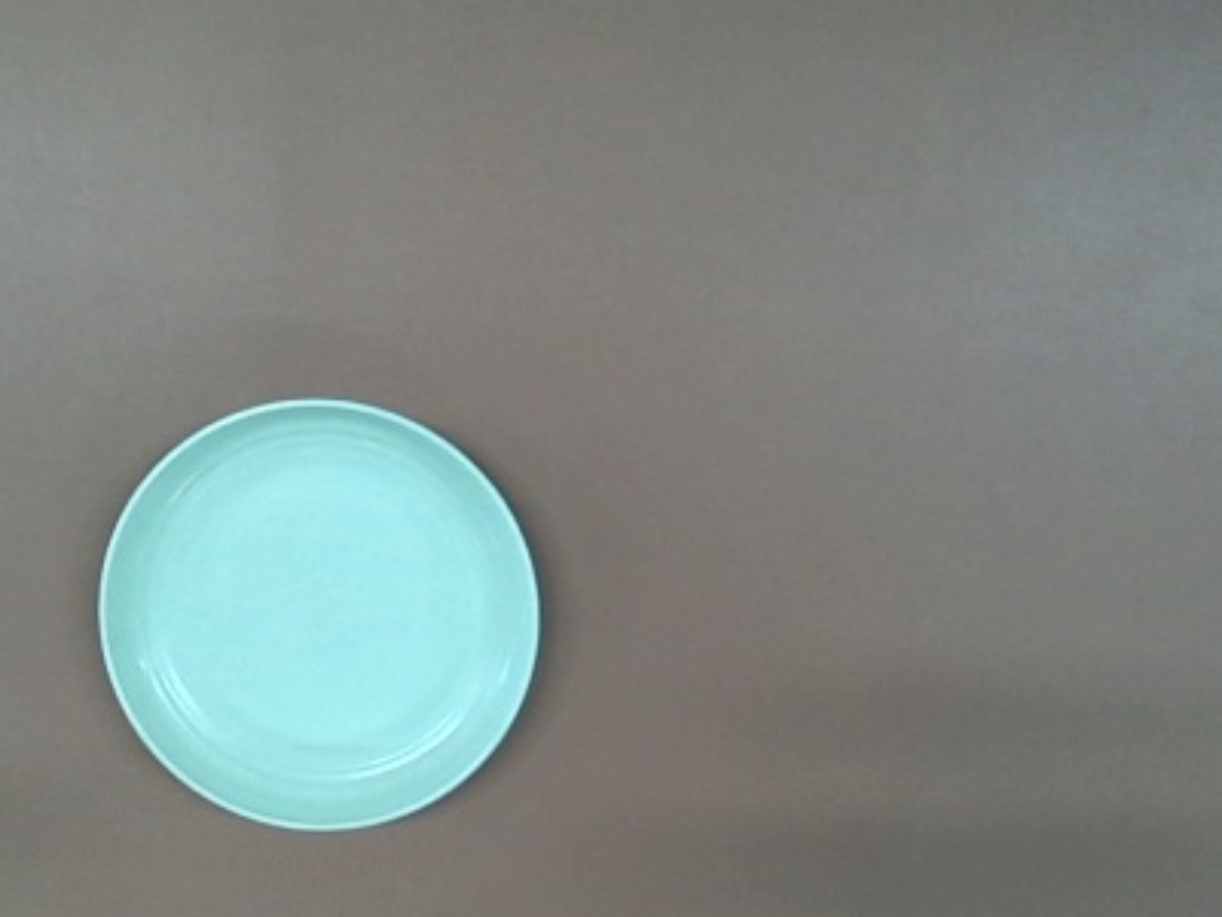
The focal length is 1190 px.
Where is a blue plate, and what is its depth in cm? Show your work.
Pixel: (319, 609)
Edge pixels: (102, 615), (536, 615)
Apparent size = 536 - 102 = 434 px
Physical size ≈ 19.7 cm
Distance from the camera = focal length × physical size / apparent size = 1190 × 19.7 / 434 = 54.0 cm
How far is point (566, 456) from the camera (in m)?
0.542
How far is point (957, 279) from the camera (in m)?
0.523
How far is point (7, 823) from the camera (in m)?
0.582
